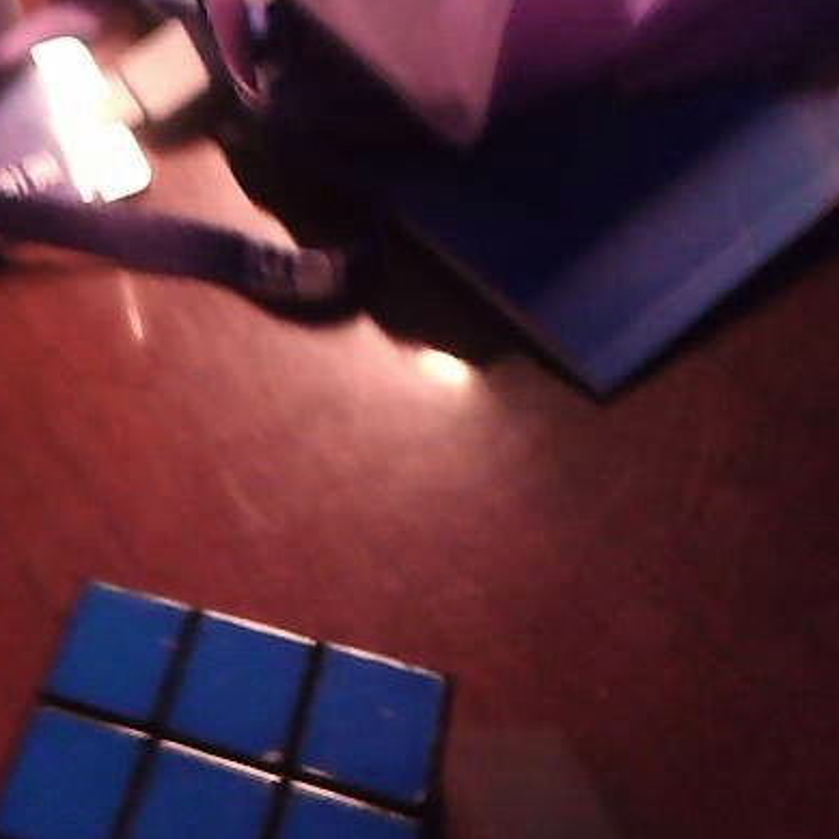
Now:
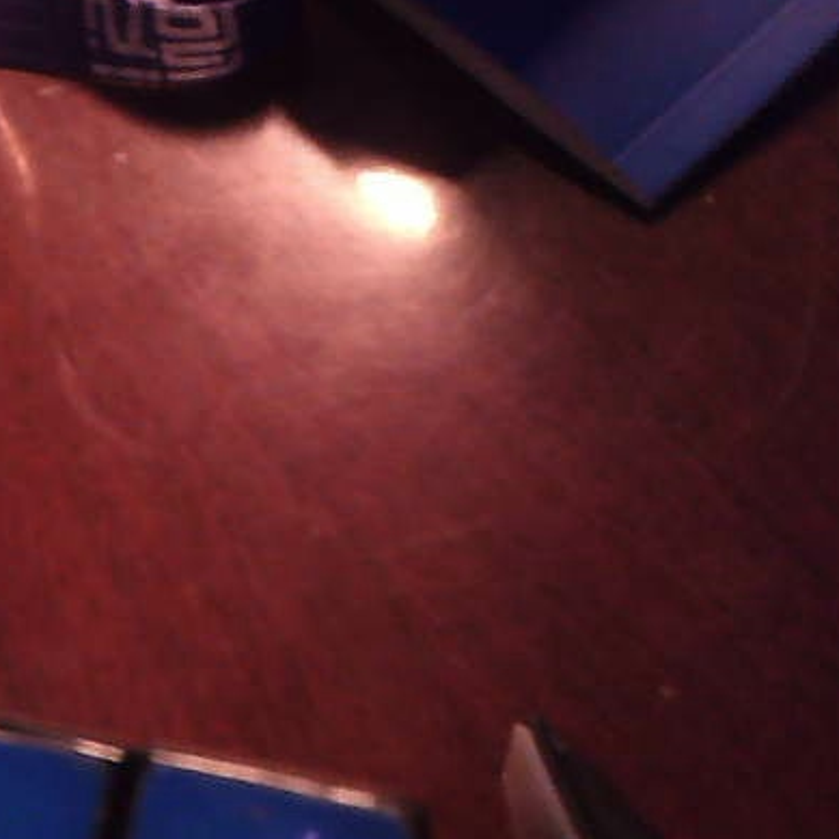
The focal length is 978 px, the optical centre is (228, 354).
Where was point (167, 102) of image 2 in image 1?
[294, 307]
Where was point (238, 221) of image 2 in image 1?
[340, 387]
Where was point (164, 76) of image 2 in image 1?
[295, 293]
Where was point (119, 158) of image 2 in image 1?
[263, 342]
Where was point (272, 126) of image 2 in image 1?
[363, 325]
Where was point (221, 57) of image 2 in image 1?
[332, 284]
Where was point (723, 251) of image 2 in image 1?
[649, 425]
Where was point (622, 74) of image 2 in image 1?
[588, 310]
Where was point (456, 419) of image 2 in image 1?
[477, 521]
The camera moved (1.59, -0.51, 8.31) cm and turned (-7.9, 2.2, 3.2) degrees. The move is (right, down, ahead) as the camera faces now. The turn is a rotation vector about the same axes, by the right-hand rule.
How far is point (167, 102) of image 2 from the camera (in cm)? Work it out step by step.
Same point in image 1: (294, 307)
Lens distortion: small
Without the rotation = (294, 307) rotated by (7.9, -2.2, -3.2) degrees = (251, 168)
Disparity in x = 251 − 167 = 84 px
Pixels from centre = 251 − 228 = 23 px
Depth = (focal length × move right − pixels from centre × move ahead) ÷ disparity = (978 × 1.59 − 23 × 8.31) ÷ 84 = (1555.02 − 191.13) ÷ 84 = 1363.89 ÷ 84 = 16.2 cm
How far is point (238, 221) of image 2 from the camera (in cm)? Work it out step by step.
Same point in image 1: (340, 387)
Lens distortion: small
Without the rotation = (340, 387) rotated by (7.9, -2.2, -3.2) degrees = (300, 247)
Disparity in x = 300 − 238 = 62 px
Pixels from centre = 300 − 228 = 72 px
Depth = (focal length × move right − pixels from centre × move ahead) ÷ disparity = (978 × 1.59 − 72 × 8.31) ÷ 62 = (1555.02 − 598.32) ÷ 62 = 956.7 ÷ 62 = 15.4 cm
